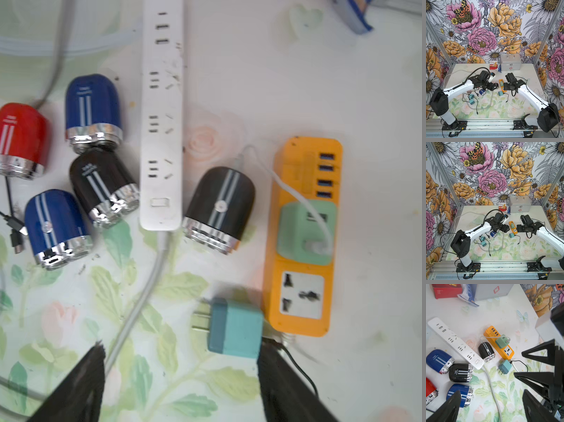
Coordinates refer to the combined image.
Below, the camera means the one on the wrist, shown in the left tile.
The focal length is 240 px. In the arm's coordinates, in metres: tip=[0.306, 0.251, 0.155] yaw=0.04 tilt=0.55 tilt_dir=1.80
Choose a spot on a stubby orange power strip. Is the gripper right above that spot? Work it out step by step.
Stubby orange power strip: at (288, 171)
Going straight down, the gripper lands at: (199, 285)
Error right in the picture ≈ 0.080 m
Error up in the picture ≈ 0.099 m
Picture right, in the arm's axes = (cos(yaw), sin(yaw)) = (cos(0.04), sin(0.04)) = (0.999, 0.040)
Picture up, in the arm's axes = (-sin(yaw), cos(yaw)) = (-0.040, 0.999)
Move = error right * picture right + error up * picture up = 0.080 * (0.999, 0.040) + 0.099 * (-0.040, 0.999) = (0.076, 0.102) m
Target = tip + move = (0.306, 0.251) + (0.076, 0.102) = (0.382, 0.353) m
Distance to move = sqrt(0.076^2 + 0.102^2) = 0.127 m
Lined up (within 0.02 m)? 0.127 >= 0.02, so no
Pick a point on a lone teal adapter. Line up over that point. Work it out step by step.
Lone teal adapter: at (235, 328)
Going straight down, the gripper lands at: (199, 285)
Error right in the picture ≈ 0.033 m
Error up in the picture ≈ -0.029 m
Picture right, in the arm's axes = (cos(yaw), sin(yaw)) = (cos(0.04), sin(0.04)) = (0.999, 0.040)
Picture up, in the arm's axes = (-sin(yaw), cos(yaw)) = (-0.040, 0.999)
Move = error right * picture right + error up * picture up = 0.033 * (0.999, 0.040) + (-0.029) * (-0.040, 0.999) = (0.034, -0.028) m
Target = tip + move = (0.306, 0.251) + (0.034, -0.028) = (0.340, 0.223) m
Distance to move = sqrt(0.034^2 + (-0.028)^2) = 0.044 m
Lined up before the move (within 0.02 m)? 0.044 >= 0.02, so no
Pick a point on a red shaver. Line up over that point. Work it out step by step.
Red shaver: at (17, 138)
Going straight down, the gripper lands at: (199, 285)
Error right in the picture ≈ -0.178 m
Error up in the picture ≈ 0.135 m
Picture right, in the arm's axes = (cos(yaw), sin(yaw)) = (cos(0.04), sin(0.04)) = (0.999, 0.040)
Picture up, in the arm's axes = (-sin(yaw), cos(yaw)) = (-0.040, 0.999)
Move = error right * picture right + error up * picture up = -0.178 * (0.999, 0.040) + 0.135 * (-0.040, 0.999) = (-0.183, 0.128) m
Target = tip + move = (0.306, 0.251) + (-0.183, 0.128) = (0.123, 0.379) m
Distance to move = sqrt((-0.183)^2 + 0.128^2) = 0.223 m
Lined up before the move (within 0.02 m)? 0.223 >= 0.02, so no
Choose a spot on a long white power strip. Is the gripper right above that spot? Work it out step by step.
Long white power strip: at (162, 109)
Going straight down, the gripper lands at: (199, 285)
Error right in the picture ≈ -0.035 m
Error up in the picture ≈ 0.159 m
Picture right, in the arm's axes = (cos(yaw), sin(yaw)) = (cos(0.04), sin(0.04)) = (0.999, 0.040)
Picture up, in the arm's axes = (-sin(yaw), cos(yaw)) = (-0.040, 0.999)
Move = error right * picture right + error up * picture up = -0.035 * (0.999, 0.040) + 0.159 * (-0.040, 0.999) = (-0.041, 0.157) m
Target = tip + move = (0.306, 0.251) + (-0.041, 0.157) = (0.265, 0.408) m
Distance to move = sqrt((-0.041)^2 + 0.157^2) = 0.162 m
Lined up (within 0.02 m)? 0.162 >= 0.02, so no
